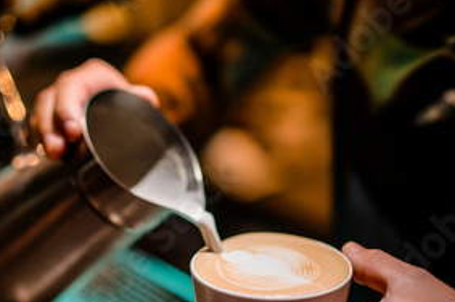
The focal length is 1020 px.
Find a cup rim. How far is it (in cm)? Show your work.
Pixel: (275, 297)
Opposite edges: (192, 277), (351, 273)
Apparent span = sqrt((351 - 192)^2 + (277 - 273)^2) = 159 px
Physical span ≈ 9.1 cm
Depth = focal length * physical span / apparent span = 1020 * 9.1 / 159 = 58.4 cm
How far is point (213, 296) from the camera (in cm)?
58.1
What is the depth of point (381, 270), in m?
0.592
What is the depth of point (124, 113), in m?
0.718
